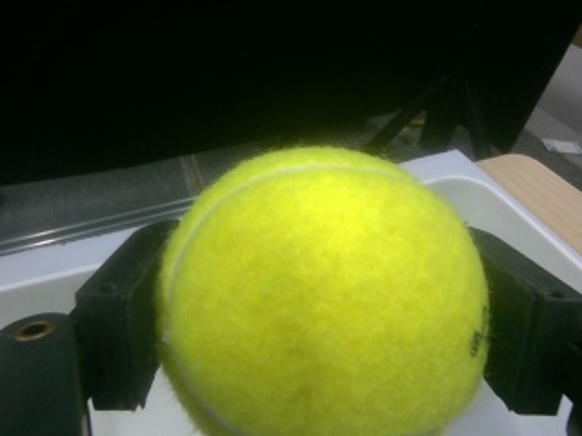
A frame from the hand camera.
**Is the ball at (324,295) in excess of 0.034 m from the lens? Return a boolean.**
true

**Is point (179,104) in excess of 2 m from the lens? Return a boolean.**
false

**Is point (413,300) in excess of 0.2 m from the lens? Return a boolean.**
false

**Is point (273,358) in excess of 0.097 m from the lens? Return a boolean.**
false

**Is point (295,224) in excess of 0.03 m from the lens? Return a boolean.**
true

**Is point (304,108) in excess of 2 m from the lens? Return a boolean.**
false

